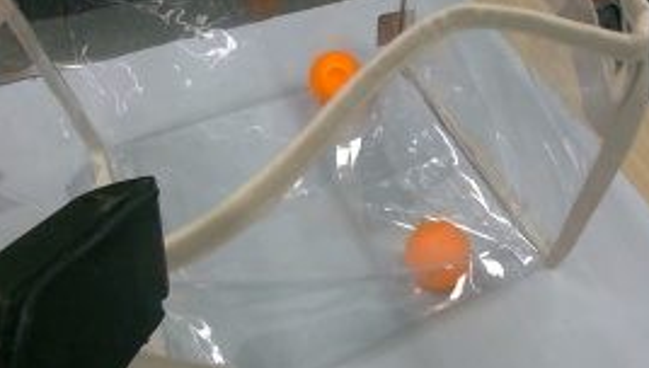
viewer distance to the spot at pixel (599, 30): 159 millimetres.
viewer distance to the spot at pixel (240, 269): 333 millimetres.
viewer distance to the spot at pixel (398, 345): 308 millimetres.
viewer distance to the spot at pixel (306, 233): 346 millimetres.
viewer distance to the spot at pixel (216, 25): 424 millimetres.
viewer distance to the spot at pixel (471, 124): 395 millimetres.
